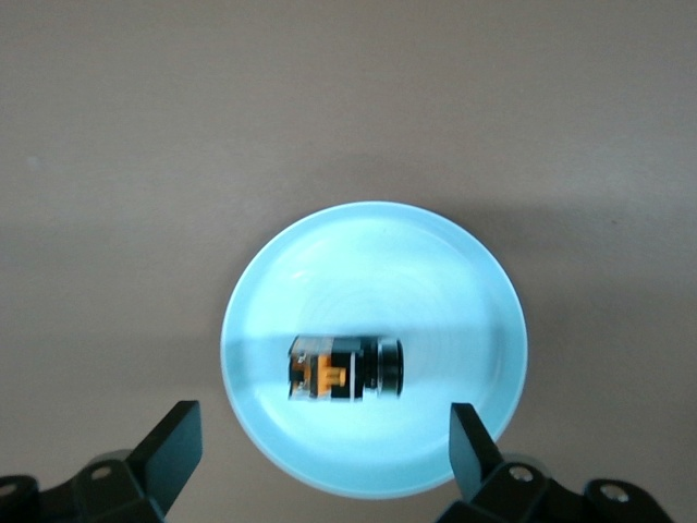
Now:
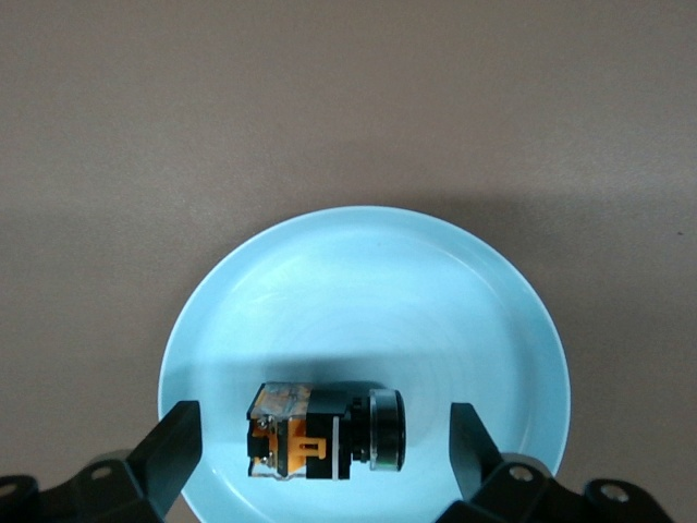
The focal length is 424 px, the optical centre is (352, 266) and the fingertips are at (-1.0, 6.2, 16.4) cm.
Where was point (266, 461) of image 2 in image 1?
[302, 385]
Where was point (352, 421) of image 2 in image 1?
[364, 358]
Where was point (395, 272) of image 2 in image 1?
[398, 252]
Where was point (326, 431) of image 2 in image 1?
[346, 365]
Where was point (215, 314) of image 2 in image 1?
[262, 283]
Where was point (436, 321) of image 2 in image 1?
[430, 291]
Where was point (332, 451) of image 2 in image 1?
[350, 380]
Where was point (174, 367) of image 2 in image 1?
[232, 325]
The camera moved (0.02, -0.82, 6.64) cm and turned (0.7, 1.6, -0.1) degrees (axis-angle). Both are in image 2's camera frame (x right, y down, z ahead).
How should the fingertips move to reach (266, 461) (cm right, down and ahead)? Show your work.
Match in image 1: (302, 385)
Lens distortion: small
Without the rotation = (302, 385) rotated by (-0.7, -1.6, 0.1) degrees = (290, 391)
Parallax in y = 391 − 461 = -70 px
Pixels from centre = 391 − 266 = 125 px
Depth = (focal length × move down − pixels from centre × move ahead) / parallax = (424 × (-0.82) − 125 × 6.64) / (-70) = (-347.68 − 830) / (-70) = -1177.68 / (-70) = 16.8 cm
Right of the camera = (x − centre x) × depth / focal length = (266 − 352) × 16.8 / 424 = -3.4 cm
Down from the camera = (y − centre y) × depth / focal length = (461 − 266) × 16.8 / 424 = 7.7 cm
Offset = (right, down, depth) − fingertips = (-3.4, 7.7, 16.8) − (-1.0, 6.2, 16.4) = (-2.4, 1.5, 0.4) cm
If I closed now, would that point be between the fingertips? maybe
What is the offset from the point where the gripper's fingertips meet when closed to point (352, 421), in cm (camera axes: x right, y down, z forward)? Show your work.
Match in image 1: (364, 358)
Lens distortion: small
Without the rotation = (364, 358) rotated by (-0.7, -1.6, 0.1) degrees = (352, 363)
Parallax in y = 363 − 421 = -58 px
Pixels from centre = 363 − 266 = 97 px
Depth = (focal length × move down − pixels from centre × move ahead) / parallax = (424 × (-0.82) − 97 × 6.64) / (-58) = (-347.68 − 644.08) / (-58) = -991.76 / (-58) = 17.1 cm
Right of the camera = (x − centre x) × depth / focal length = (352 − 352) × 17.1 / 424 = 0.0 cm
Down from the camera = (y − centre y) × depth / focal length = (421 − 266) × 17.1 / 424 = 6.3 cm
Offset = (right, down, depth) − fingertips = (0.0, 6.3, 17.1) − (-1.0, 6.2, 16.4) = (1.0, 0.1, 0.7) cm
If I closed now, would that point be between the fingertips? maybe
